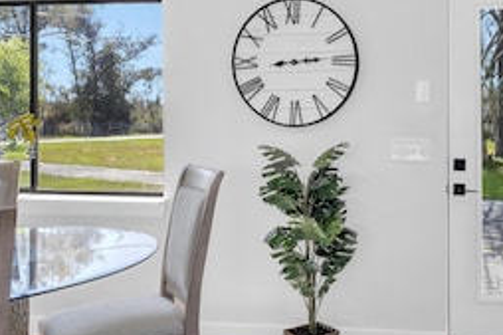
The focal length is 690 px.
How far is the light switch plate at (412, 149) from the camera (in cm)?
365.6
